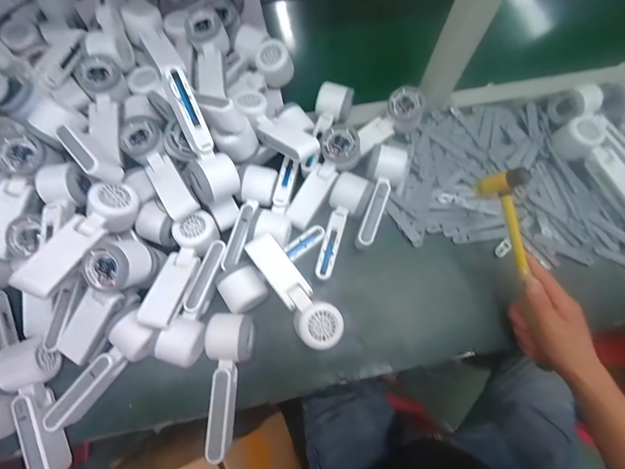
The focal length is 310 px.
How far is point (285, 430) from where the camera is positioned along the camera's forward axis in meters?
0.648

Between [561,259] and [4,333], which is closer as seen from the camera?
[4,333]

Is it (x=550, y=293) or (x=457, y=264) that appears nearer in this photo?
(x=550, y=293)

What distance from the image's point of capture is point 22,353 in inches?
15.08

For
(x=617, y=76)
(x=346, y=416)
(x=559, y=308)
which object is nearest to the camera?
(x=559, y=308)

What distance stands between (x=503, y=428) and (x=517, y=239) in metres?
0.378

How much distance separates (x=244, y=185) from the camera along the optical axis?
0.476 m

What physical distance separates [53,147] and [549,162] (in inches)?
29.55

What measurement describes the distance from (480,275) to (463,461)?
313mm

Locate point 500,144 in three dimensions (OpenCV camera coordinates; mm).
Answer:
(319, -153, 540)

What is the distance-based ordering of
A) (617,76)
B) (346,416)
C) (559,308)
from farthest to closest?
(617,76), (346,416), (559,308)

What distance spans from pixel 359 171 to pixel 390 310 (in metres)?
0.217

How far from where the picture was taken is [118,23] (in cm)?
49.8

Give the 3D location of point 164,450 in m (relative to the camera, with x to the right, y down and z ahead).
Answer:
(-0.282, 0.413, 0.592)

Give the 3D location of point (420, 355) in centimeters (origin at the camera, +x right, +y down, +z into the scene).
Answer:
(15.2, 17.1, 44.3)

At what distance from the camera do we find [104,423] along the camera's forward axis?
41.6 cm

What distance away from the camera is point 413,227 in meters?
0.491

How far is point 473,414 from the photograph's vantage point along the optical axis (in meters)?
0.651

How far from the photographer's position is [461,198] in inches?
19.77

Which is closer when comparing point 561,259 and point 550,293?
point 550,293

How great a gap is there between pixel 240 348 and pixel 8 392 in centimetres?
28.1

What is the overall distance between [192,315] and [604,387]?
50.5 cm

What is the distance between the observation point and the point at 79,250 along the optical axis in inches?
14.39
